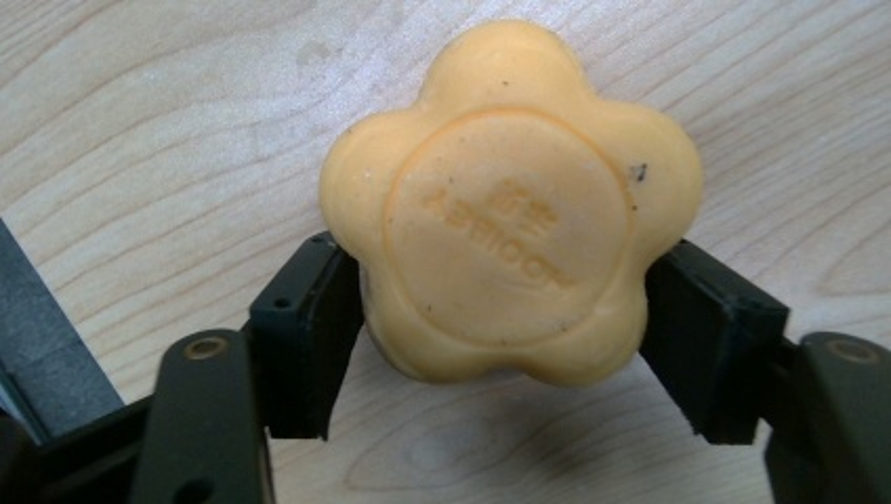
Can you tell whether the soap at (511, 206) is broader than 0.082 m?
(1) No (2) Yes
(1)
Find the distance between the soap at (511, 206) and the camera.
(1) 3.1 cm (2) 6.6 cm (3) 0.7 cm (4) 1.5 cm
(2)
